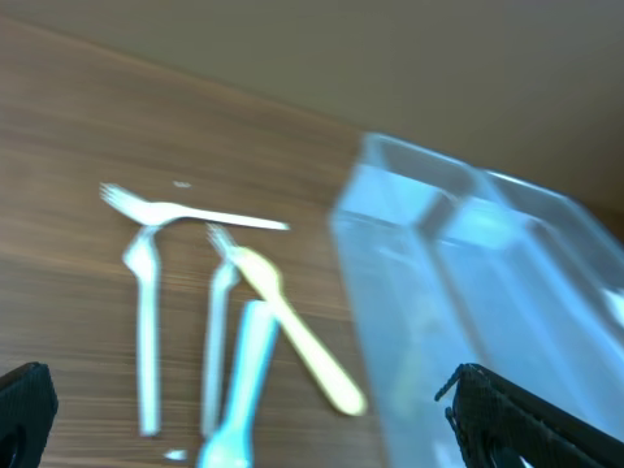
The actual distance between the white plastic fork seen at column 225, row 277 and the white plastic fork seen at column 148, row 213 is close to 3.4 inches.
